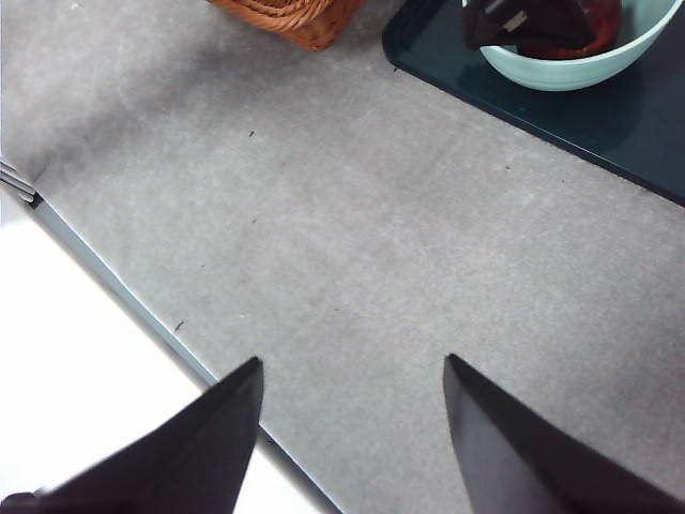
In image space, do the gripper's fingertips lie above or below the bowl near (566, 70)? Below.
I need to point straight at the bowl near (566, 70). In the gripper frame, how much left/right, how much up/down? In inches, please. 4.6 in right, then 2.8 in up.
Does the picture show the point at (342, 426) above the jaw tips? No.
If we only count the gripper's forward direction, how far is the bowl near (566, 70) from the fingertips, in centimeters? 18.0 cm.
